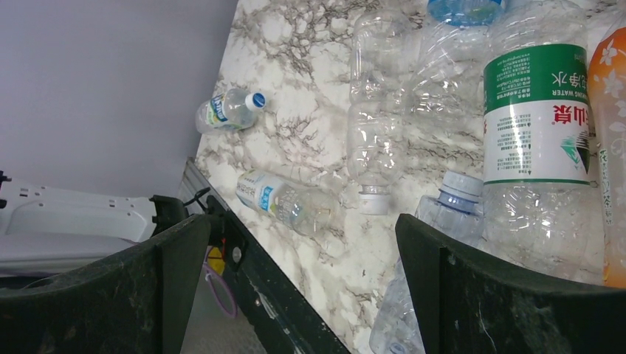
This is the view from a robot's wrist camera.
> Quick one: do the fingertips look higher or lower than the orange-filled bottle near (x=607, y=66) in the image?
lower
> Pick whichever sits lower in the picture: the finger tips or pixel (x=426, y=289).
pixel (x=426, y=289)
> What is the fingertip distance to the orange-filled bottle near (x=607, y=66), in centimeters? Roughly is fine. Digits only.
20
